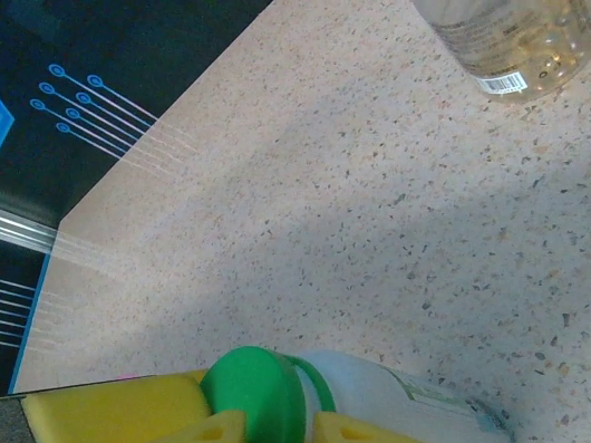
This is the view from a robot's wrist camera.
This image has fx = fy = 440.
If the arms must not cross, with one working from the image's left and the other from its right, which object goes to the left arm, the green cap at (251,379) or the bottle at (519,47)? The green cap
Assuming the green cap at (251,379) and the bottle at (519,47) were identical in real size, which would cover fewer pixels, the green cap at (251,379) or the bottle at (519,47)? The bottle
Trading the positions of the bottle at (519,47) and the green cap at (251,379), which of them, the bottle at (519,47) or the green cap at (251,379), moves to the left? The bottle
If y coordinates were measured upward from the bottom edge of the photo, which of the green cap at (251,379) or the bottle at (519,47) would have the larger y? The bottle
